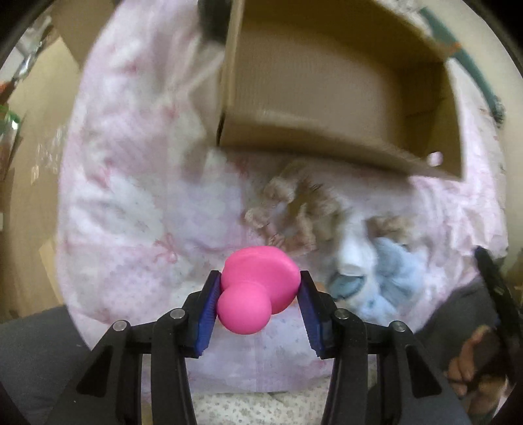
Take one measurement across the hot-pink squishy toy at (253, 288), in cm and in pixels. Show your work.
Physical size ≈ 4.1 cm
Opposite edges: (225, 260), (277, 312)
Size in the image = sqrt((277 - 225)^2 + (312 - 260)^2) = 74 px
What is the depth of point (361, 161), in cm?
17.5
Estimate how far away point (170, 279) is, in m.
0.147
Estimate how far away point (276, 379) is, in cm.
15.6
